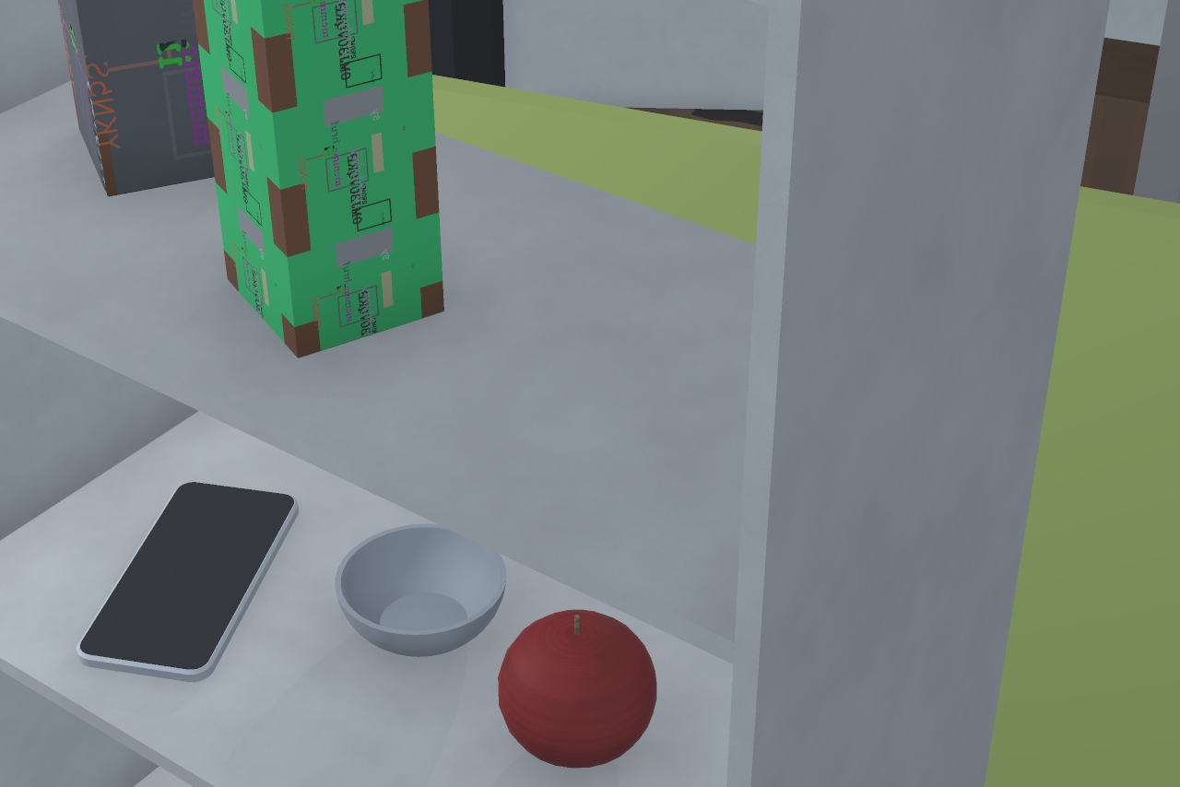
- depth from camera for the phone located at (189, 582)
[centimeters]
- 103.6 centimeters.
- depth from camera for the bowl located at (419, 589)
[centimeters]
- 103.6 centimeters.
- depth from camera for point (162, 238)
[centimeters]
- 87.7 centimeters.
